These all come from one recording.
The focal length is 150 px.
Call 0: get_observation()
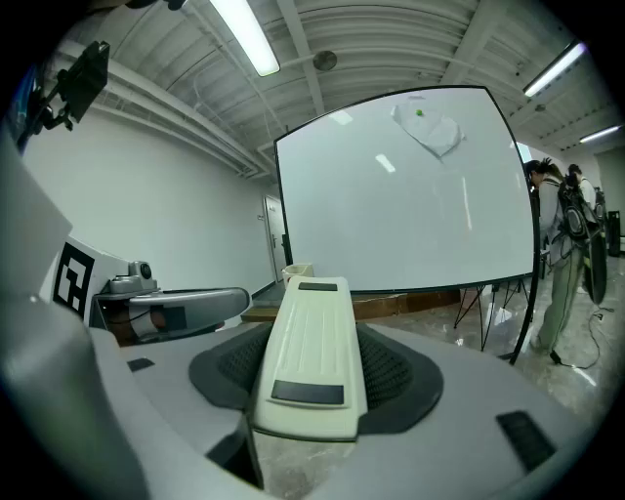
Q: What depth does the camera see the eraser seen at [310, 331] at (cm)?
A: 8.1 centimetres
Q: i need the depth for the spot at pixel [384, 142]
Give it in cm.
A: 51.4 centimetres
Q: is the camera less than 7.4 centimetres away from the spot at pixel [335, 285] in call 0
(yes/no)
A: No
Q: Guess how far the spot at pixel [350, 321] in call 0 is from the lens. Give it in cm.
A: 8.9 centimetres
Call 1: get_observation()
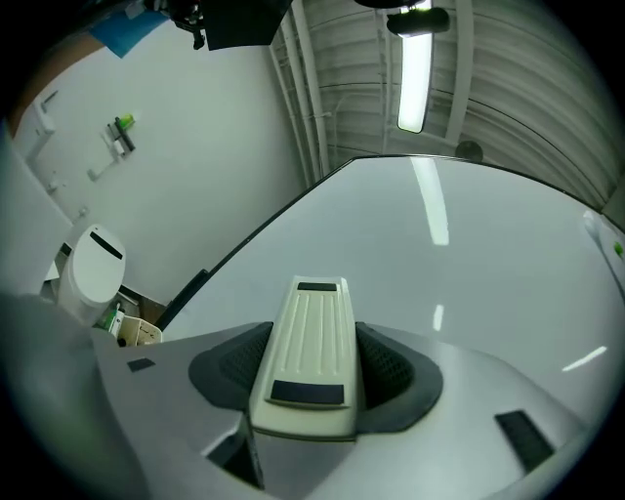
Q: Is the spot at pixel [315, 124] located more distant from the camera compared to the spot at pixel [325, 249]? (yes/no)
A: Yes
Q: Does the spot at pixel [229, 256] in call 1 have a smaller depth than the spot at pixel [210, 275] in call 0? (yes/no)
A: Yes
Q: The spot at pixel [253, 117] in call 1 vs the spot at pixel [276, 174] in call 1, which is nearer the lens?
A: The spot at pixel [253, 117] in call 1
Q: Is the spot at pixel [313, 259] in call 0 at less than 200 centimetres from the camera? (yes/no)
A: Yes
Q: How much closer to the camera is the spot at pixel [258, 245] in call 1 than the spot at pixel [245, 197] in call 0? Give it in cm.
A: 230.9 centimetres
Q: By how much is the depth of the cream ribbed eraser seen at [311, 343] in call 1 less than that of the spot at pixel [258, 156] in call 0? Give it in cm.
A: 210.8 centimetres
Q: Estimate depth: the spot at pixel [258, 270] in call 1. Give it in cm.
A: 23.1 centimetres
